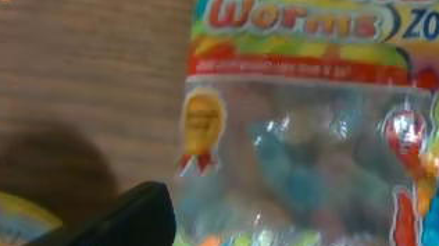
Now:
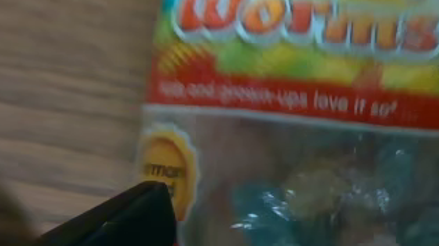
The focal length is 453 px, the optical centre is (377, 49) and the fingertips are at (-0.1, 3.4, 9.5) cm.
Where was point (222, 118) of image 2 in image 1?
[239, 82]
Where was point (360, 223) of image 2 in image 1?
[329, 144]
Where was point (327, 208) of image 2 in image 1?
[308, 136]
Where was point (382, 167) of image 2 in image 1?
[343, 108]
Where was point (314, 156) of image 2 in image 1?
[299, 103]
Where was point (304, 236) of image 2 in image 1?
[293, 154]
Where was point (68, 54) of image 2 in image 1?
[127, 47]
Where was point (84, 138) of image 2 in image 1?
[140, 103]
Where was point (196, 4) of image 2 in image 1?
[221, 11]
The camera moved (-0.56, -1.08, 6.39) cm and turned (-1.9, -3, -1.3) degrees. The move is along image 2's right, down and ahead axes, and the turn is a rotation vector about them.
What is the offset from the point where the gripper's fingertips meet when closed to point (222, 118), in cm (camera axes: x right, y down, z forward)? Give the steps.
Same point in image 1: (239, 82)
Lens distortion: small
Without the rotation = (239, 82) rotated by (1.9, 3, 1.3) degrees = (264, 64)
Parallax in y = 64 − 118 = -54 px
Pixels from centre = 64 − 49 = 15 px
Depth = (focal length × move down − pixels from centre × move ahead) / parallax = (453 × (-1.08) − 15 × 6.39) / (-54) = (-489.24 − 95.85) / (-54) = -585.09 / (-54) = 10.8 cm
Right of the camera = (x − centre x) × depth / focal length = (222 − 377) × 10.8 / 453 = -3.7 cm
Down from the camera = (y − centre y) × depth / focal length = (118 − 49) × 10.8 / 453 = 1.6 cm
From the fingertips = (right, down, depth) − fingertips = (-3.7, 1.6, 10.8) − (-0.1, 3.4, 9.5) = (-3.6, -1.8, 1.3) cm
Between the fingers? no
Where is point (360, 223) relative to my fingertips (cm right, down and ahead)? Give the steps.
Same point in image 1: (329, 144)
Lens distortion: small
Without the rotation = (329, 144) rotated by (1.9, 3, 1.3) degrees = (351, 127)
Parallax in y = 127 − 223 = -96 px
Pixels from centre = 127 − 49 = 78 px
Depth = (focal length × move down − pixels from centre × move ahead) / parallax = (453 × (-1.08) − 78 × 6.39) / (-96) = (-489.24 − 498.42) / (-96) = -987.66 / (-96) = 10.3 cm
Right of the camera = (x − centre x) × depth / focal length = (360 − 377) × 10.3 / 453 = -0.4 cm
Down from the camera = (y − centre y) × depth / focal length = (223 − 49) × 10.3 / 453 = 4.0 cm
From the fingertips = (right, down, depth) − fingertips = (-0.4, 4.0, 10.3) − (-0.1, 3.4, 9.5) = (-0.3, 0.6, 0.8) cm
Between the fingers? yes
